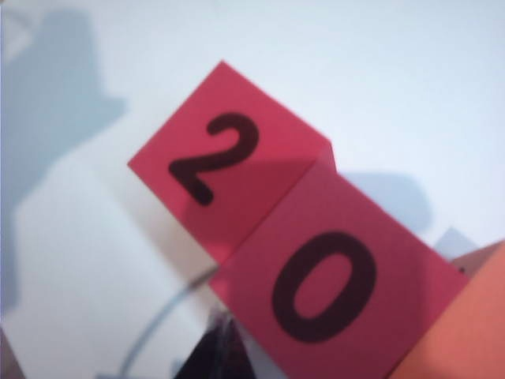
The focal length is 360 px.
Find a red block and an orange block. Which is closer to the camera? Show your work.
Red block: at (230, 153), depth ≈ 11.3 cm
Orange block: at (463, 347), depth ≈ 8.3 cm
Comparison: 8.3 < 11.3
Closer to the camera: orange block
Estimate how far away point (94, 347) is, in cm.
16.1
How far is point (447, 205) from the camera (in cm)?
14.0
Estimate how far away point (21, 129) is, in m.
0.210
